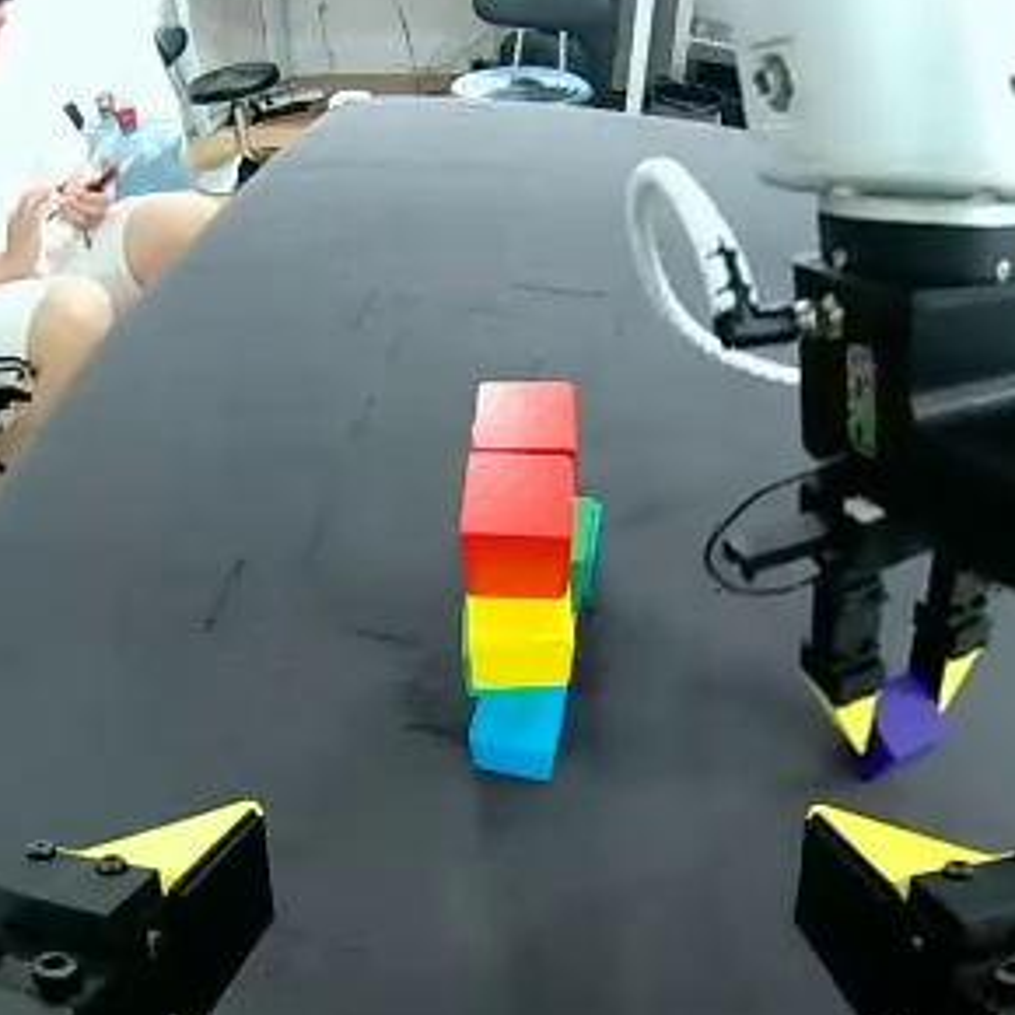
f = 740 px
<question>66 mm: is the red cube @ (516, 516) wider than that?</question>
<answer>no</answer>
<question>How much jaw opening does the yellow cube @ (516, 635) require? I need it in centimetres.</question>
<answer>The real width of the yellow cube @ (516, 635) is roughly 3.1 cm.</answer>
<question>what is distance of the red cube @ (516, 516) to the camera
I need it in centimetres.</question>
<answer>From the viewpoint of this photo, the red cube @ (516, 516) is 20.2 cm away.</answer>
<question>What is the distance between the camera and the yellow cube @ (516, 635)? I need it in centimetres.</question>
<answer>The camera sees the yellow cube @ (516, 635) at a depth of 21.4 cm.</answer>
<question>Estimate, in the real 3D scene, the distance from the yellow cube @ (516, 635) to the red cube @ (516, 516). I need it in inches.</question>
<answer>The segment joining the yellow cube @ (516, 635) and the red cube @ (516, 516) has a length of 1.4 in.</answer>
